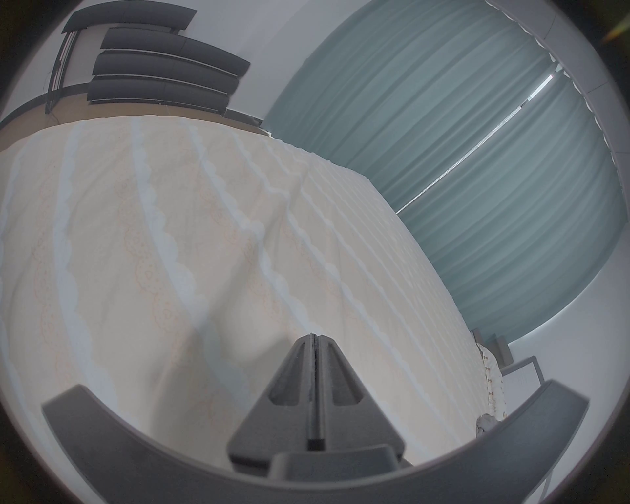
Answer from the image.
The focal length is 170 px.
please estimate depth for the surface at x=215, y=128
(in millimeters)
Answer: 216
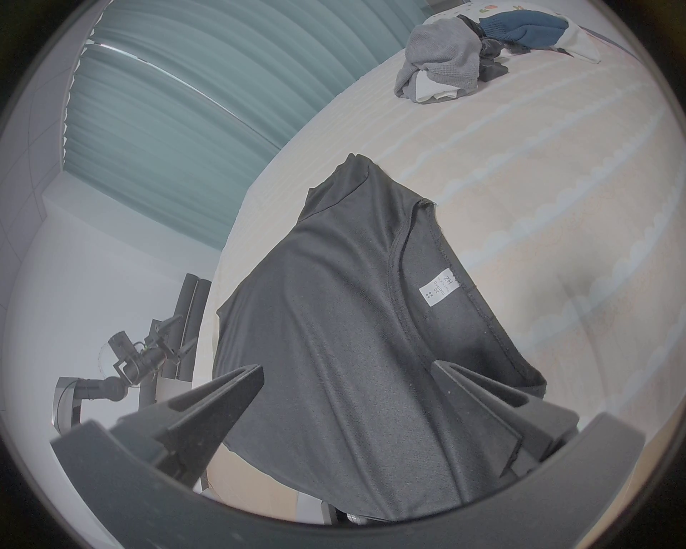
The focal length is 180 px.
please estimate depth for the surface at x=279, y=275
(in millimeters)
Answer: 326
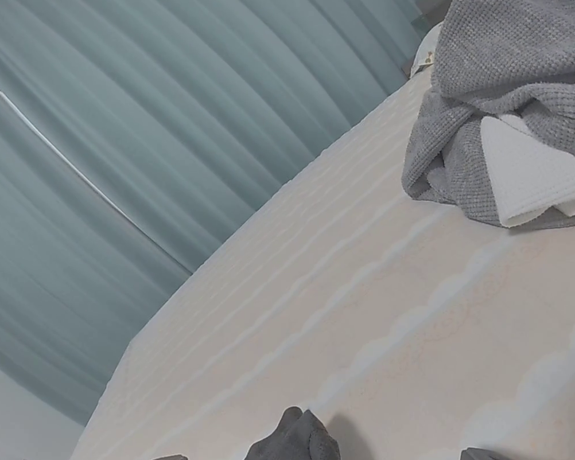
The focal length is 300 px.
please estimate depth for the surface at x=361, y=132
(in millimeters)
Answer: 798
